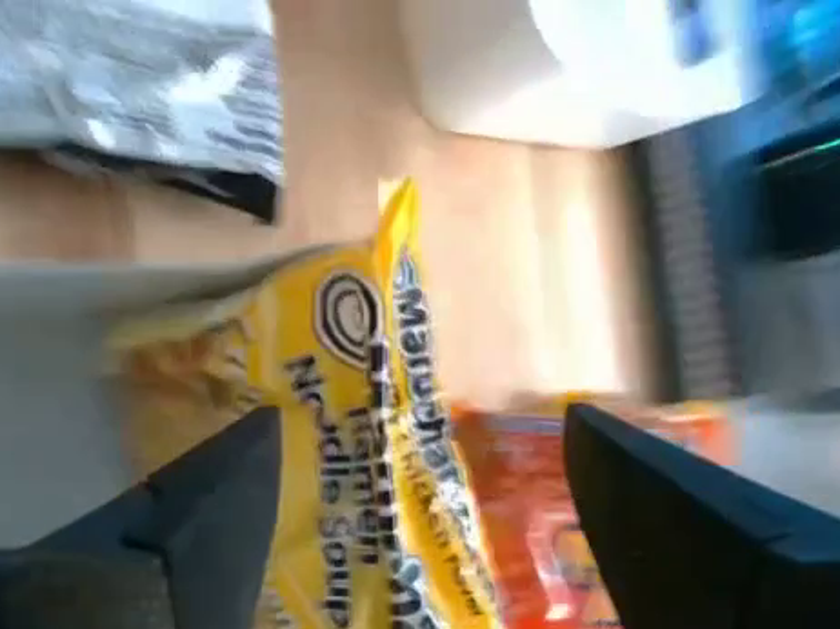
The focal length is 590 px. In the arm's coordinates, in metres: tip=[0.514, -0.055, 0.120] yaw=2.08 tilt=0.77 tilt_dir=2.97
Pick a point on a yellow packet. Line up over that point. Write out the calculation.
Yellow packet: at (313, 346)
Where the gripper would land: (334, 434)
Error right in the image: about -0.005 m
Error up in the image: about 0.022 m
Image right, in the arm's axes = (cos(yaw), sin(yaw)) = (cos(2.08), sin(2.08)) = (-0.487, 0.873)
Image up, in the arm's axes = (-sin(yaw), cos(yaw)) = (-0.873, -0.487)
Move = error right * image right + error up * image up = -0.005 * (-0.487, 0.873) + 0.022 * (-0.873, -0.487) = (-0.017, -0.015) m
Target = tip + move = (0.514, -0.055) + (-0.017, -0.015) = (0.497, -0.070) m
Distance to move = sqrt((-0.017)^2 + (-0.015)^2) = 0.023 m
Lined up already (within 0.02 m)? 0.023 >= 0.02, so no
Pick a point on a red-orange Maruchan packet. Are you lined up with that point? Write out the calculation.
Red-orange Maruchan packet: at (559, 615)
Where the gripper would land: (334, 434)
Error right in the image: about 0.127 m
Error up in the image: about -0.068 m
Image right, in the arm's axes = (cos(yaw), sin(yaw)) = (cos(2.08), sin(2.08)) = (-0.487, 0.873)
Image up, in the arm's axes = (-sin(yaw), cos(yaw)) = (-0.873, -0.487)
Move = error right * image right + error up * image up = 0.127 * (-0.487, 0.873) + (-0.068) * (-0.873, -0.487) = (-0.002, 0.144) m
Target = tip + move = (0.514, -0.055) + (-0.002, 0.144) = (0.512, 0.089) m
Distance to move = sqrt((-0.002)^2 + 0.144^2) = 0.144 m
Lined up (within 0.02 m)? 0.144 >= 0.02, so no
